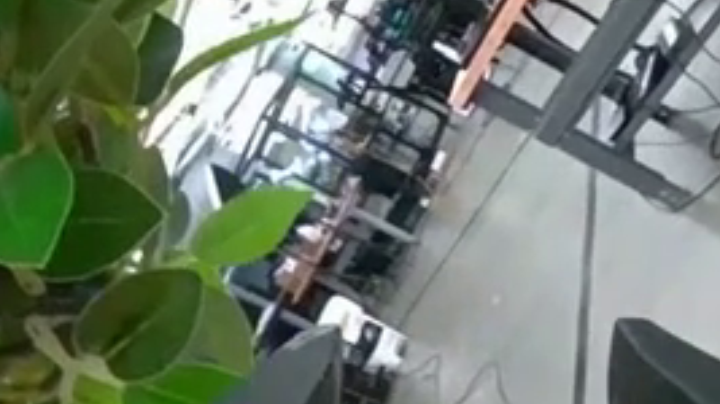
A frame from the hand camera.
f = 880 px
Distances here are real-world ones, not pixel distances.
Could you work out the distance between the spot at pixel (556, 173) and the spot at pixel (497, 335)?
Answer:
2.8 ft
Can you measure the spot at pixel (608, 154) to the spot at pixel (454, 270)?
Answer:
7.3 ft
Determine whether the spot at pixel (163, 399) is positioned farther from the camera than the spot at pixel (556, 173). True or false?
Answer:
false
